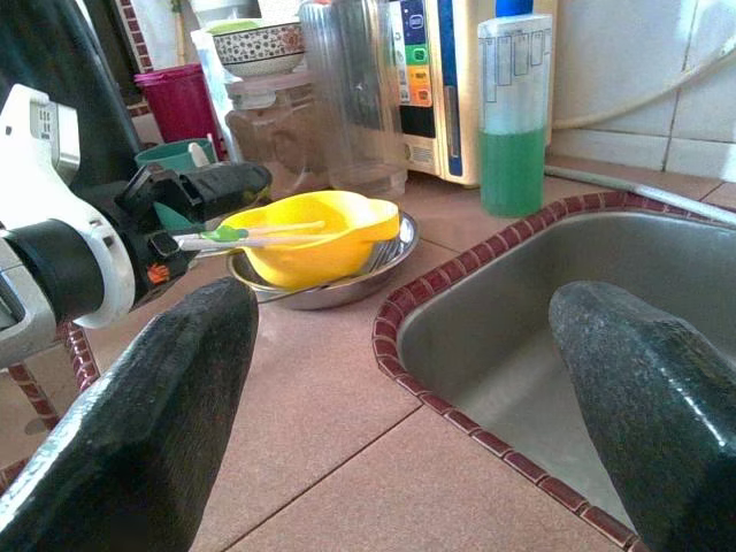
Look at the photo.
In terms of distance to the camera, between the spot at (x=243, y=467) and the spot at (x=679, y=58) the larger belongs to the spot at (x=679, y=58).
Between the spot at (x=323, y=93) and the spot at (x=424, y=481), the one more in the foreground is the spot at (x=424, y=481).
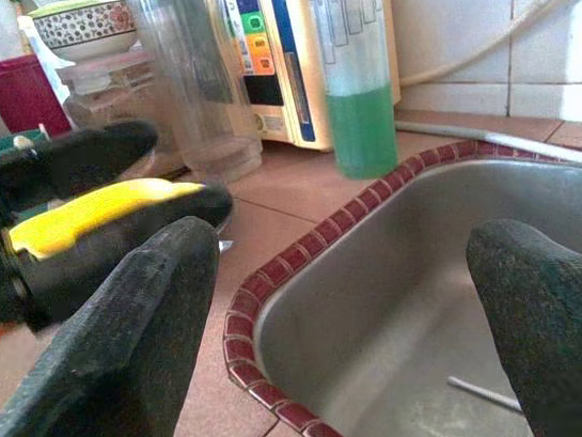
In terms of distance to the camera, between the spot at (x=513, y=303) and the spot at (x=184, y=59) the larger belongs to the spot at (x=184, y=59).
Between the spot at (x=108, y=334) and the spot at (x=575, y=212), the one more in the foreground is the spot at (x=108, y=334).
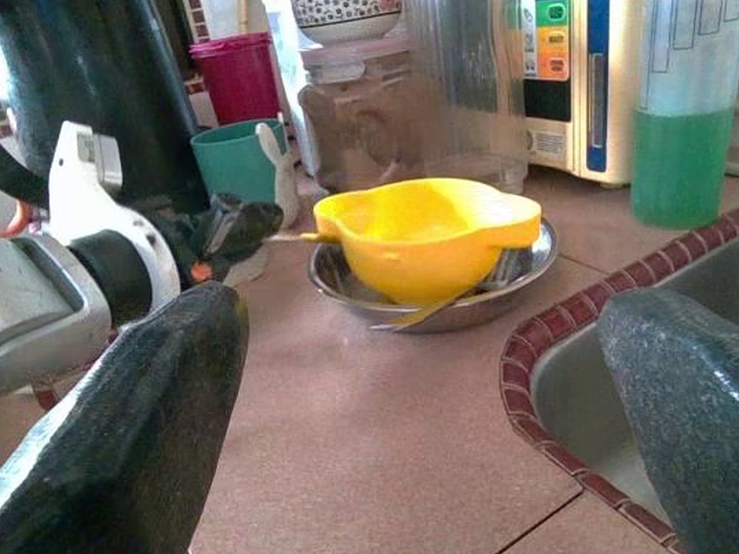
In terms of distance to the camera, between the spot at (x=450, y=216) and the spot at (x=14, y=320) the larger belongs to the spot at (x=450, y=216).
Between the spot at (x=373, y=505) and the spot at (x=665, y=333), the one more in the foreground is the spot at (x=665, y=333).
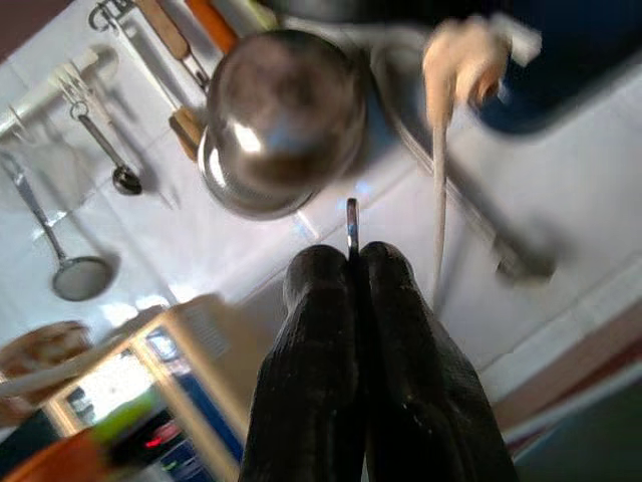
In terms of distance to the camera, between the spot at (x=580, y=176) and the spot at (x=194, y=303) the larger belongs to the spot at (x=580, y=176).
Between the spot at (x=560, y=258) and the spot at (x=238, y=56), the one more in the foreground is the spot at (x=238, y=56).
